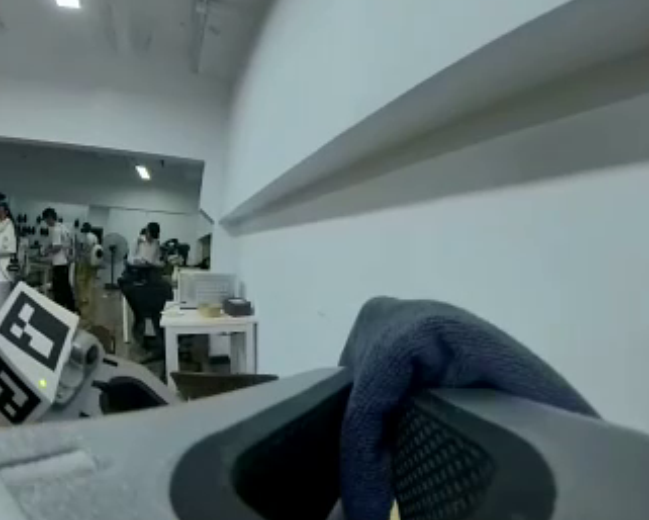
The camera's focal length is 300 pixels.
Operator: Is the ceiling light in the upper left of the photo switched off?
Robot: No, it is lit.
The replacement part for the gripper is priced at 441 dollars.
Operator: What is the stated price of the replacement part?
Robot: 441 dollars
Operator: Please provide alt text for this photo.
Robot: A dark blue cloth hangs over a grey plastic object in a white-walled room, with people standing in the background.
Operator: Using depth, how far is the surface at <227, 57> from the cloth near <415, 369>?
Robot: roughly 11.0 ft
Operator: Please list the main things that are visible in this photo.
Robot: A dark blue knitted cloth, a grey plastic object with dark openings, black-and-white square markers, a white table, a standing fan and several people are visible.
